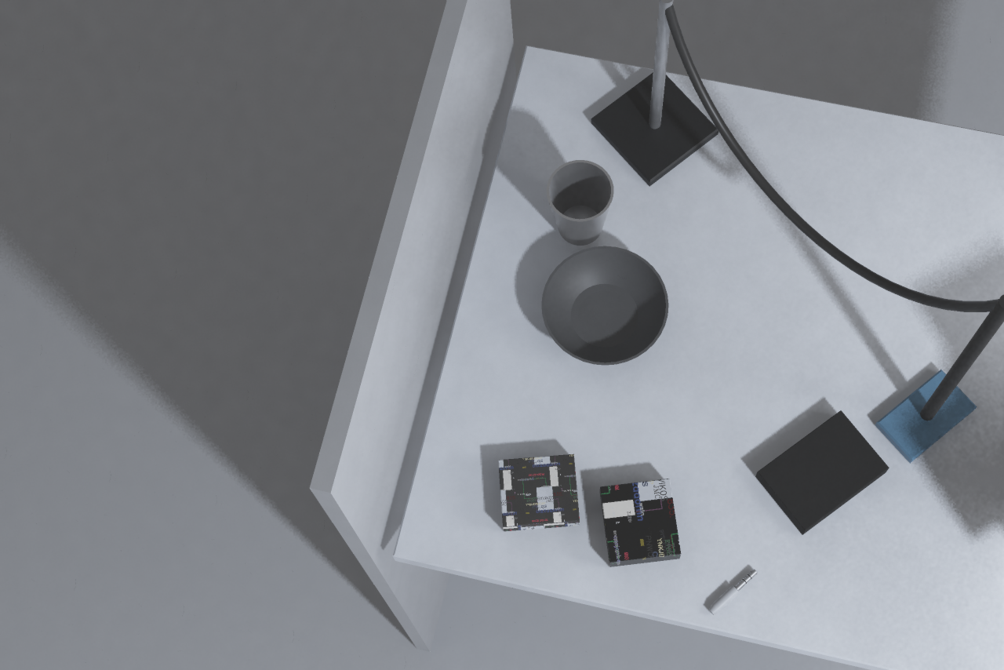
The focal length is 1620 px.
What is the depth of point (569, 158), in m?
1.901
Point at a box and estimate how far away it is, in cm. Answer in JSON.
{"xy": [821, 472], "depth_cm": 174.0}
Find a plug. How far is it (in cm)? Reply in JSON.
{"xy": [730, 594], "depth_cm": 171.3}
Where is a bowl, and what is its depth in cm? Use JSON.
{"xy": [605, 305], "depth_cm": 183.4}
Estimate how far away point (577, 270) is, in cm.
183.2
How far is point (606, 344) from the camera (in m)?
1.819
